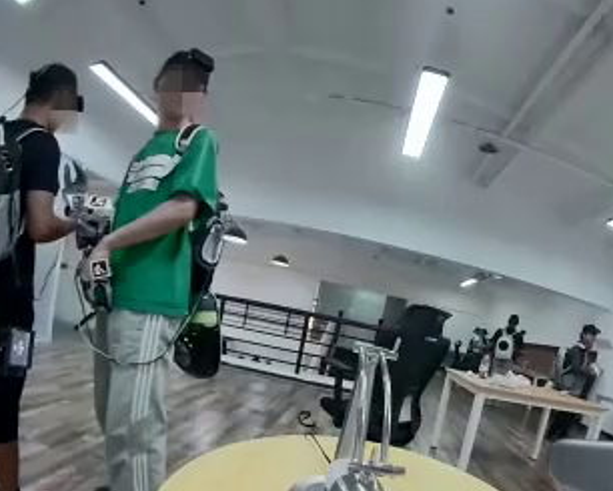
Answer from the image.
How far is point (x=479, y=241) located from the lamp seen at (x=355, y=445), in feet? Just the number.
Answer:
13.9
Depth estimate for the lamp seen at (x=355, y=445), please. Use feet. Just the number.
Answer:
1.0
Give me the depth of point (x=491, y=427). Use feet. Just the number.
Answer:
8.9
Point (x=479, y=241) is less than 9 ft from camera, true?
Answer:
no
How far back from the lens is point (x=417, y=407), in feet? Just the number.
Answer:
4.8
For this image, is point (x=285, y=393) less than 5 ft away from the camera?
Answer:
no
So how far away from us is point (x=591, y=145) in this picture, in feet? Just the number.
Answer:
8.1
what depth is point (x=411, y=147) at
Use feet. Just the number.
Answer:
9.8
